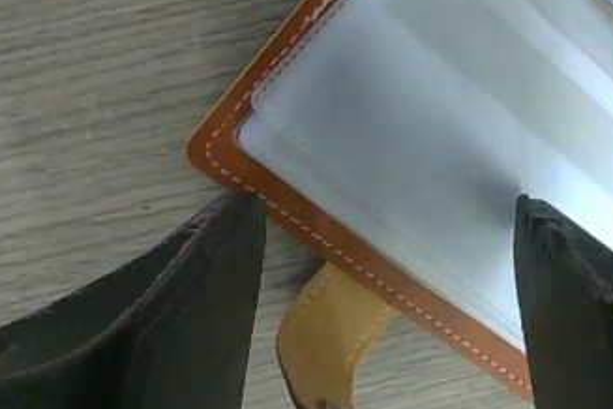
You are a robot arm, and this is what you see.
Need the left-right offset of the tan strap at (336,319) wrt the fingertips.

0.4 in to the left.

